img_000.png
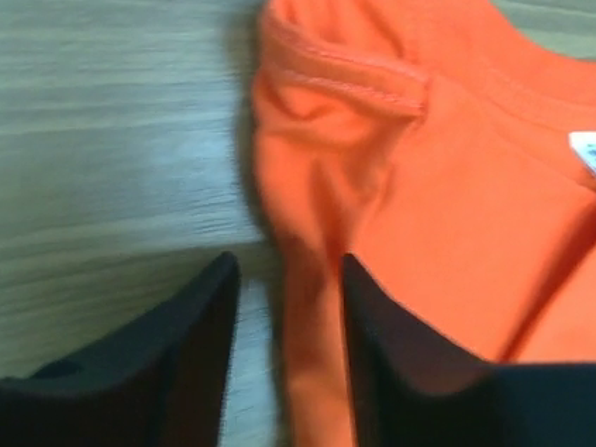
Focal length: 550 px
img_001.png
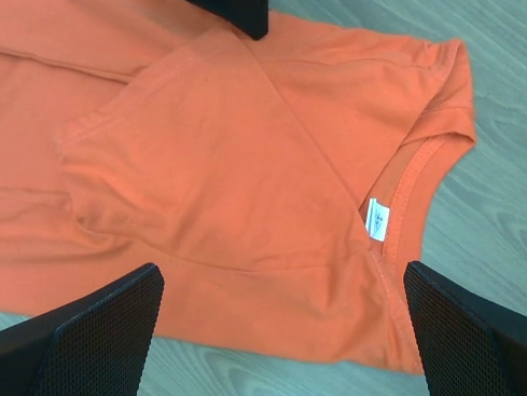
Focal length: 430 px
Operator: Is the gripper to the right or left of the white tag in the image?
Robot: left
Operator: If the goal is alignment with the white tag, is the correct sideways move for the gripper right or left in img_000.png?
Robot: right
